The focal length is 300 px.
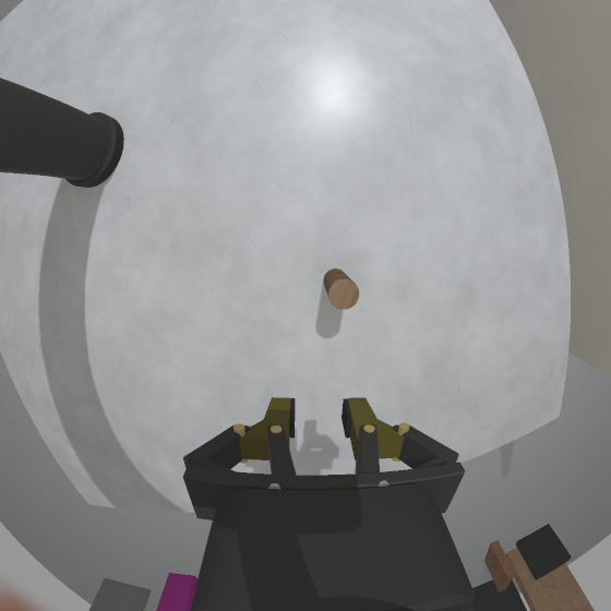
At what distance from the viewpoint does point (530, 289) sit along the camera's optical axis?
0.301m

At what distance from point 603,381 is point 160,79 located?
2101 mm

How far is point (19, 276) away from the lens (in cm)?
29.7

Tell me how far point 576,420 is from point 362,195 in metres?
1.820

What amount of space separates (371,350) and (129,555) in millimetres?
2504

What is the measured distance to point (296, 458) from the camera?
1.162ft

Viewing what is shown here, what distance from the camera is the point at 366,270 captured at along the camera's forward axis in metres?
0.297

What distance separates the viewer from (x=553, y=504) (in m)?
1.292

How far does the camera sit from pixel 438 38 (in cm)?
23.0

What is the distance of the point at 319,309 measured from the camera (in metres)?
0.307

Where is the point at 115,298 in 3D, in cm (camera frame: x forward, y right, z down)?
(30.5, -22.3, -0.8)

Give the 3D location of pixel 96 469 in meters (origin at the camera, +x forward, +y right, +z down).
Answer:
(0.375, -0.357, 0.281)

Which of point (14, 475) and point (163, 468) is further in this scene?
point (14, 475)

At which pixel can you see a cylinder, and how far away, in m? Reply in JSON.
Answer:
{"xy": [340, 289], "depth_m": 0.231}

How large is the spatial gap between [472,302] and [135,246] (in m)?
0.381

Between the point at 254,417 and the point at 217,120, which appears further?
the point at 254,417

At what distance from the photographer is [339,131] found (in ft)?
0.867

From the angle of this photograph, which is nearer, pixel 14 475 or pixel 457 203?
pixel 457 203
